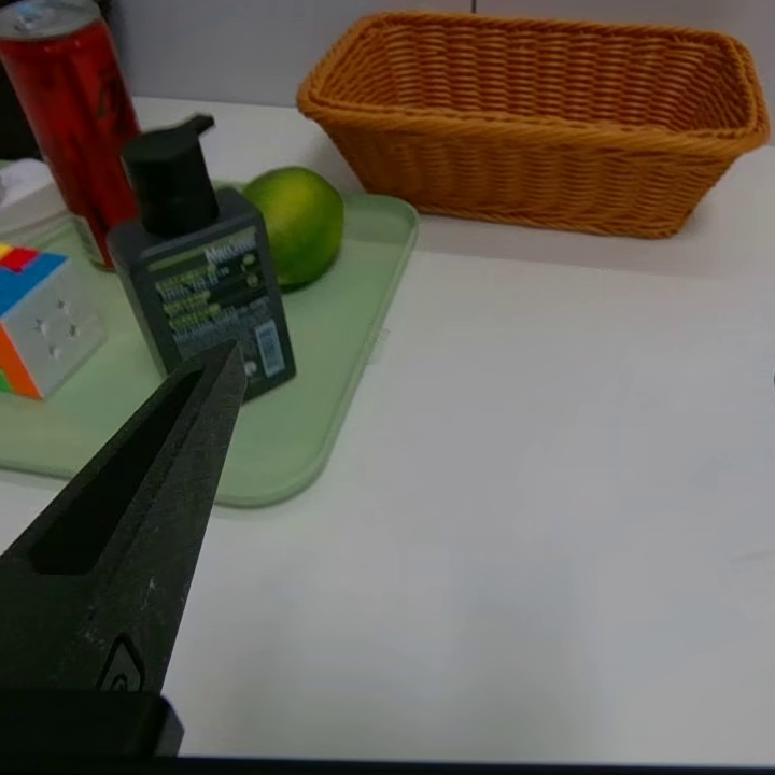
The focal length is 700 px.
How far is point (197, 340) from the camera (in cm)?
32.1
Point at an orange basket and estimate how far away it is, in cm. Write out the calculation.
Location: (564, 141)
Endpoints: (302, 111), (766, 138)
Size in pixels = √((766 − 302)² + (138 − 111)²) = 465 px
Real size ≈ 27.0 cm
Depth = focal length × real size ÷ size in pixels = 700 × 27.0 ÷ 465 = 40.6 cm
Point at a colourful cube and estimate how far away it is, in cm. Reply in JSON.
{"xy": [4, 310], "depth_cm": 33.0}
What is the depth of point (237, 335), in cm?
33.4
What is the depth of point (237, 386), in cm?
11.4
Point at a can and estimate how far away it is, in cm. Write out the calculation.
Location: (52, 39)
Endpoints: (38, 146), (132, 105)
Size in pixels = √((132 − 38)² + (146 − 105)²) = 103 px
Real size ≈ 5.5 cm
Depth = focal length × real size ÷ size in pixels = 700 × 5.5 ÷ 103 = 37.4 cm
